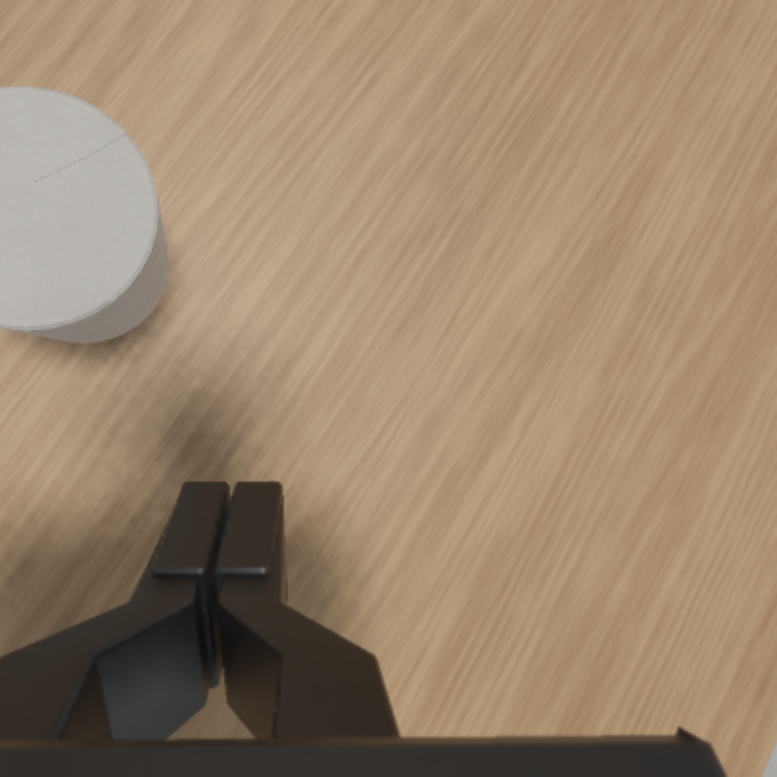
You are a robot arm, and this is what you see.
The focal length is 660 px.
Input: Is the gripper going to be short of the cylinder even after moving 2.9 inches in the direction it points?
Output: no
Input: The distance from the gripper fingertips to point (766, 424) is what in inches?
Output: about 9.2 inches
Input: sideways + vertical offset from gripper axis to the cylinder
Give it in inches.
Output: left: 1.7 inches, up: 1.9 inches
Input: Compute the depth of point (365, 27) in camera coordinates. Give it in inches.
Output: about 9.1 inches
Input: What's the left-right and up-down distance between where the gripper is pointing and point (365, 27) in inches?
Output: right: 1.0 inches, up: 3.2 inches
Input: left/right distance from the fingertips to point (382, 361)
Give it in inches.
Output: right: 1.2 inches
